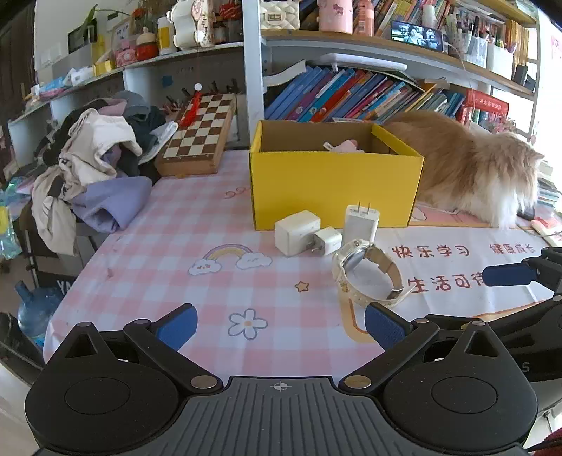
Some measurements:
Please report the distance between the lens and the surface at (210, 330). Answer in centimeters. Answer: 24.8 centimetres
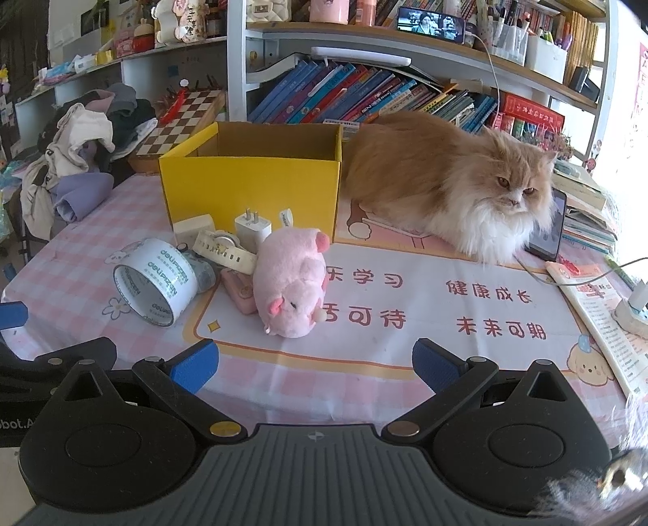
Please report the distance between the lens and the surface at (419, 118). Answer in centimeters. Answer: 46.1 centimetres
